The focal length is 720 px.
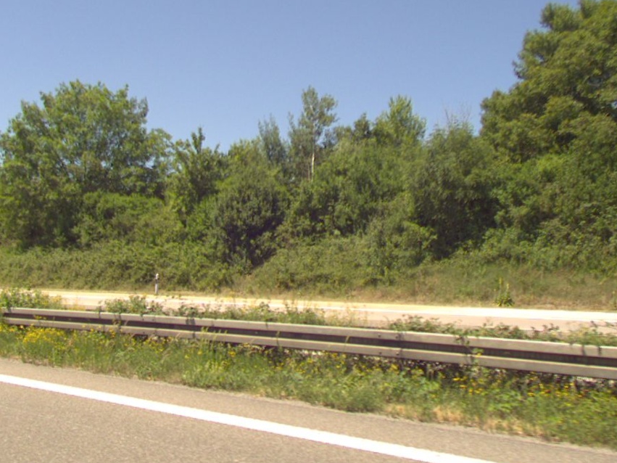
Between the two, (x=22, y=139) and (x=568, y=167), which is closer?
(x=568, y=167)

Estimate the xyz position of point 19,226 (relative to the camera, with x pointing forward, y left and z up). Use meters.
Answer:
(51.00, 21.24, 0.39)

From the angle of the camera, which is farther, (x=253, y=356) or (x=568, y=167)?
(x=568, y=167)

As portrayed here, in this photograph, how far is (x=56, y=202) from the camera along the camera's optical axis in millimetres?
54429

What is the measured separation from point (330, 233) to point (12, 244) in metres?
30.4

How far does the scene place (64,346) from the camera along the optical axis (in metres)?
10.7

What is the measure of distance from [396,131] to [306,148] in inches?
649

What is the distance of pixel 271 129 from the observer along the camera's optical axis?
46.0 meters

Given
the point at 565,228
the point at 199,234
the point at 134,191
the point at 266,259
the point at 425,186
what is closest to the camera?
the point at 565,228

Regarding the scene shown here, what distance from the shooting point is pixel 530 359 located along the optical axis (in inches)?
297

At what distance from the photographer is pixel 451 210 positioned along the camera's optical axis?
32726 millimetres

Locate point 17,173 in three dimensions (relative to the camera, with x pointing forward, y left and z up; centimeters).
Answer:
(4924, 2059, 405)

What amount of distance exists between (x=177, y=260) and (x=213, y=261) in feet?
8.92

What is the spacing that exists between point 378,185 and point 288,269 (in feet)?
20.1

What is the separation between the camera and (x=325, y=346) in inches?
350

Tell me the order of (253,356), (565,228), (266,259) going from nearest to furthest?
(253,356), (565,228), (266,259)

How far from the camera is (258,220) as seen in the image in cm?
3855

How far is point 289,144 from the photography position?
150 feet

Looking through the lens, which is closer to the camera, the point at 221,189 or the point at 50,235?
the point at 221,189

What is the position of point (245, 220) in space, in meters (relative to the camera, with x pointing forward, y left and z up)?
(38.36, 3.41, 0.55)

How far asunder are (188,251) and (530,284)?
18427mm

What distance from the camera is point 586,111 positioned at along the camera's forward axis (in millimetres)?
36532

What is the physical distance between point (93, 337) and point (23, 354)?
1.33 meters
